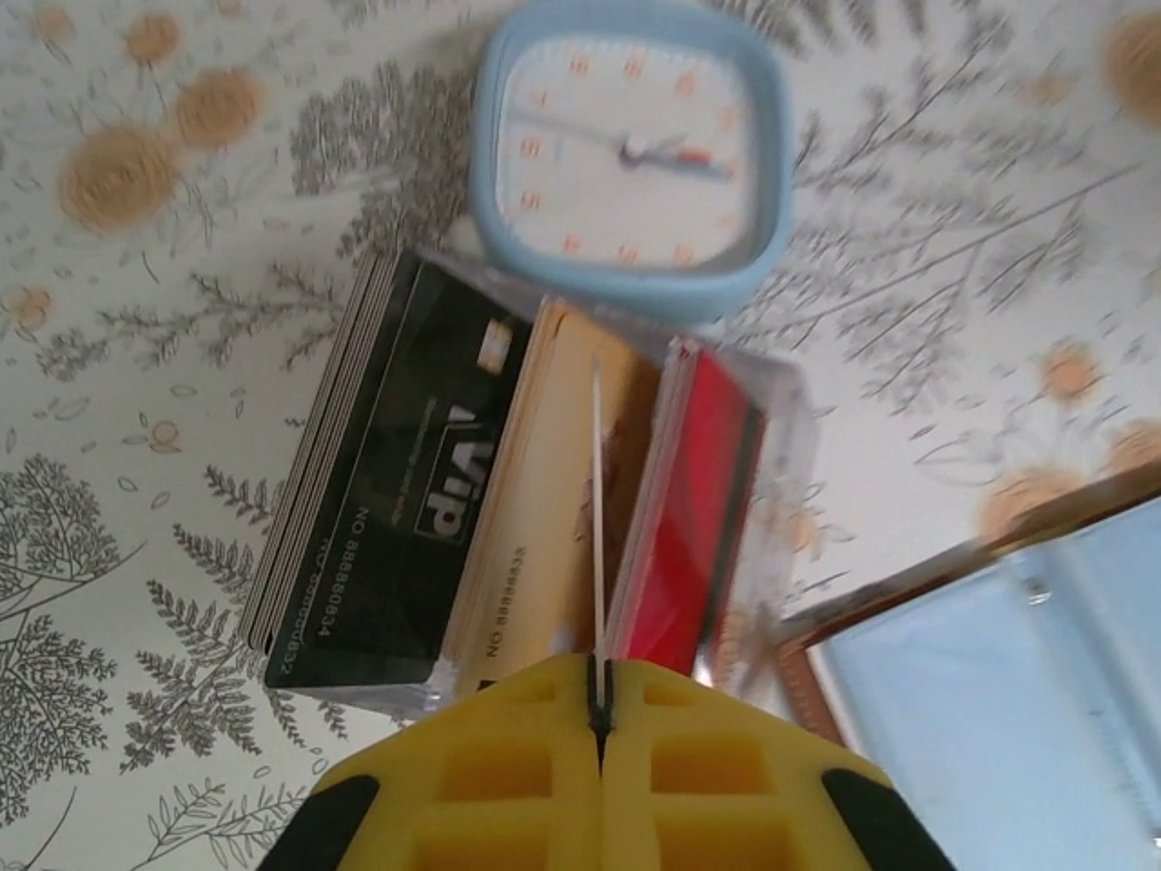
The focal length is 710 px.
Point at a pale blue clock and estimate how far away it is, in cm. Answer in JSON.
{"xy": [630, 149], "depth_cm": 20.0}
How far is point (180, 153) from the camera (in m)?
0.243
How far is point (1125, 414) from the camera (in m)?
0.221
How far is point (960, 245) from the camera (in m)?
0.233
